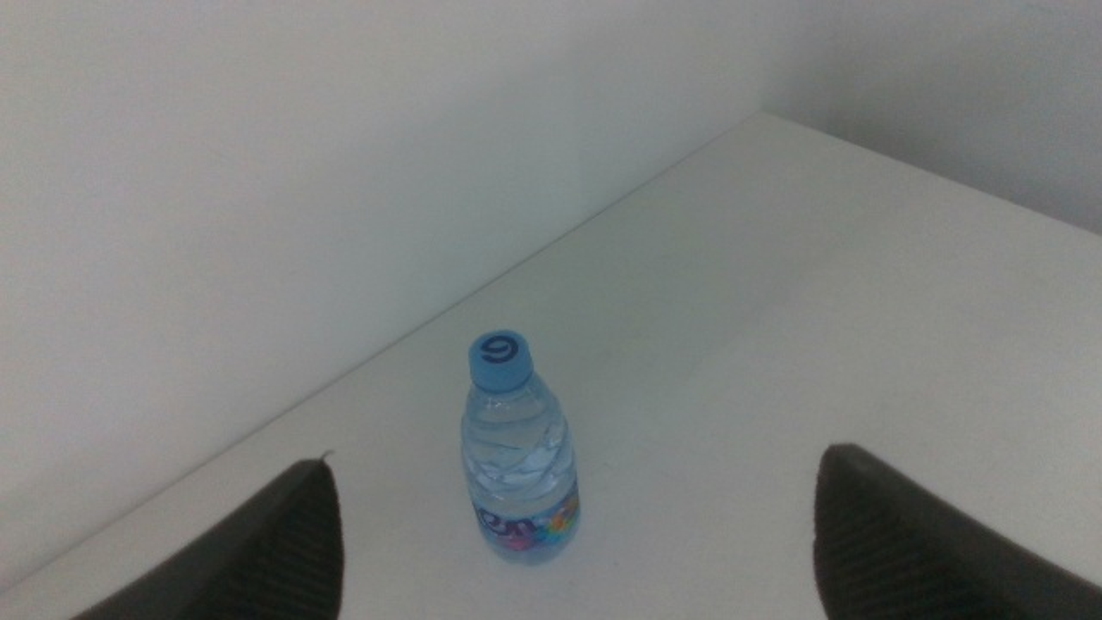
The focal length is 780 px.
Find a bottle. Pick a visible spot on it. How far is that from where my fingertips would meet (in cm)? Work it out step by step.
Where the fingertips would meet: at (576, 514), depth ~ 11.9 cm
Bottle: at (519, 448), depth ~ 40.6 cm
Ahead = object depth - fingertip depth = 40.6 - 11.9 = 28.7 cm
Right of the fingertips ~ -2.0 cm
Down from the fingertips ~ 4.1 cm
Distance = sqrt(ahead**2 + right**2 + down**2) = sqrt(28.7**2 + (-2.0)**2 + 4.1**2) = 29.1 cm
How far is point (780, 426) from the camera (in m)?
0.571
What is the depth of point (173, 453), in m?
0.555
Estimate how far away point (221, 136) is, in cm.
48.1
